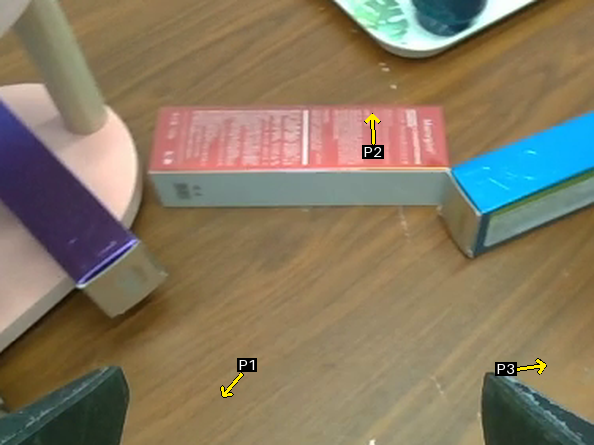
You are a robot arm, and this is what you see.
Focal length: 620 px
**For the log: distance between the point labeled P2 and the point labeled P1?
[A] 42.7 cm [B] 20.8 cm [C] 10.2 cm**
B

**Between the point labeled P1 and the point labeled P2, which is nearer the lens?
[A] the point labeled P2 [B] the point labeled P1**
B

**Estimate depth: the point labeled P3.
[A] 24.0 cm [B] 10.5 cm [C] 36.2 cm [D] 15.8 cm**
C

